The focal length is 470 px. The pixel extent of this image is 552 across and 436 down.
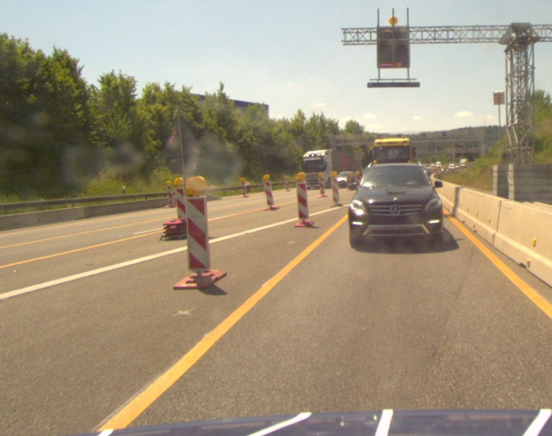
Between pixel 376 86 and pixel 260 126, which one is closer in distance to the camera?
pixel 376 86

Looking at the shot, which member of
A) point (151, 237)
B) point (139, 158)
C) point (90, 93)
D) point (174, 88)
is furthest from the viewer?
point (174, 88)

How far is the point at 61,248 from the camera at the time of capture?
45.5 feet

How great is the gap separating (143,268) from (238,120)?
54.8m

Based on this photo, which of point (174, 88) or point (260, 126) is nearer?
point (174, 88)

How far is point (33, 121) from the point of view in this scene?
3578 centimetres

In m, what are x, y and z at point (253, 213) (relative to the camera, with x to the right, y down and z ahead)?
(-0.68, -0.26, 21.07)

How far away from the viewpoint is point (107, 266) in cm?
1029

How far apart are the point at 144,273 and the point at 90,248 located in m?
4.96

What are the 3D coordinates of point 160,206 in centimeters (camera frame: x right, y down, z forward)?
(-612, -76, 2951)

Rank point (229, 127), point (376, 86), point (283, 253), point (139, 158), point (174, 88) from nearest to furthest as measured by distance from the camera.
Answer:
point (283, 253) < point (376, 86) < point (139, 158) < point (174, 88) < point (229, 127)

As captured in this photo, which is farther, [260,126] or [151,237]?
[260,126]

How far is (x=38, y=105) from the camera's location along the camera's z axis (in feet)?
126

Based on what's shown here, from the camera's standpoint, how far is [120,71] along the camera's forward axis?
46776 millimetres

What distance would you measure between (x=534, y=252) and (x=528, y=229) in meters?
0.65

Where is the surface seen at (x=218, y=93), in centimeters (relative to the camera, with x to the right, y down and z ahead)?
(-635, -1574, 6112)

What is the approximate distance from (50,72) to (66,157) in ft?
20.6

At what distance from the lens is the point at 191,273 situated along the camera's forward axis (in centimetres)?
882

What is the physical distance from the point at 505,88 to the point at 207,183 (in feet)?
118

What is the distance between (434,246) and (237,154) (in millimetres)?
51908

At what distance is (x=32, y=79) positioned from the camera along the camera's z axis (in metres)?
36.5

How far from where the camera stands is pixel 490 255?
8235mm

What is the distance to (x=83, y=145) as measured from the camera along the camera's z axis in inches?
1640
